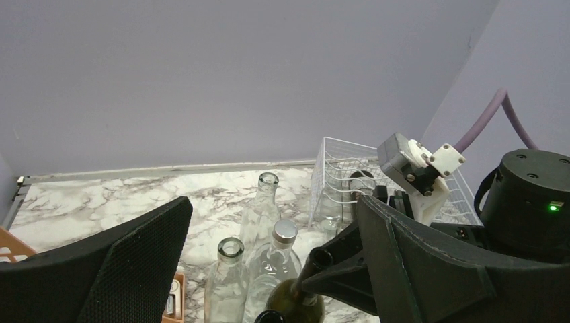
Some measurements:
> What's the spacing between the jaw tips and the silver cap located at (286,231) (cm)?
25.2 centimeters
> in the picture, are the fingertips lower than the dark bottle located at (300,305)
no
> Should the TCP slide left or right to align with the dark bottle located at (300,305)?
right
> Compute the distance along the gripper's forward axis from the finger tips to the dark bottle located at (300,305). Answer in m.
0.009 meters
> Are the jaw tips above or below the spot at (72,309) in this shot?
above
